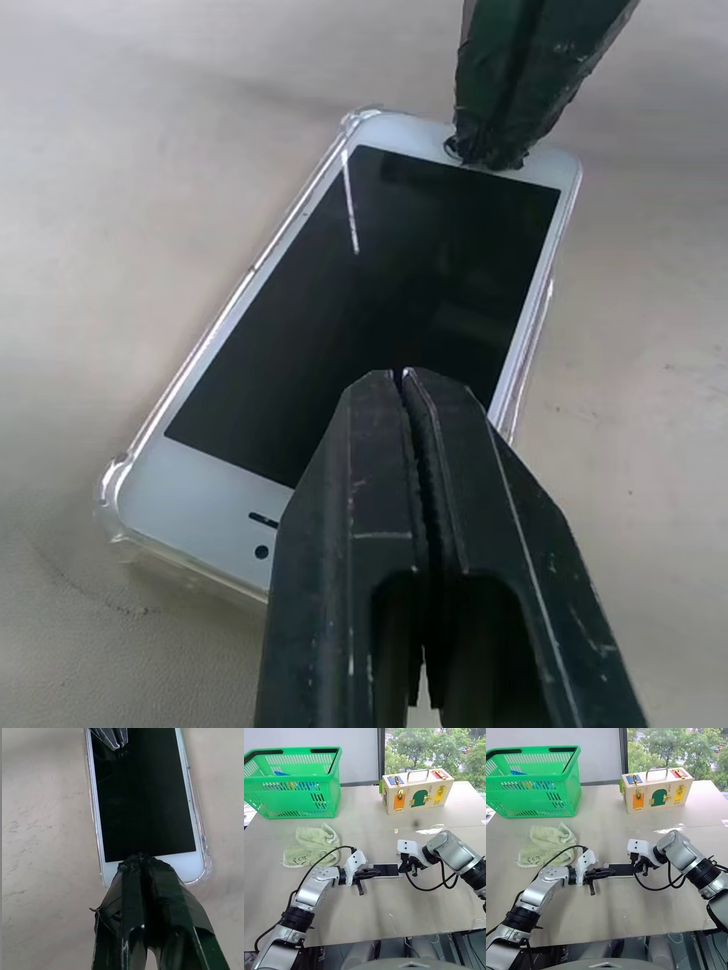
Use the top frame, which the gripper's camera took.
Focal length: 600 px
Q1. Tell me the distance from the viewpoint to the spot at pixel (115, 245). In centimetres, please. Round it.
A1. 14 centimetres.

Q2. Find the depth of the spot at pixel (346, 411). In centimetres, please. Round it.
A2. 7 centimetres.

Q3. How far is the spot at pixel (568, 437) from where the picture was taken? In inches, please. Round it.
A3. 5 inches.

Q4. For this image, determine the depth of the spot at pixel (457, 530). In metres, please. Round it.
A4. 0.06 metres.

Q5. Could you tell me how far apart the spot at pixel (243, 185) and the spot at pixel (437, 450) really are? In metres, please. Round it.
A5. 0.11 metres.

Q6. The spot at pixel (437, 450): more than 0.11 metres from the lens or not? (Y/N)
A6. N.

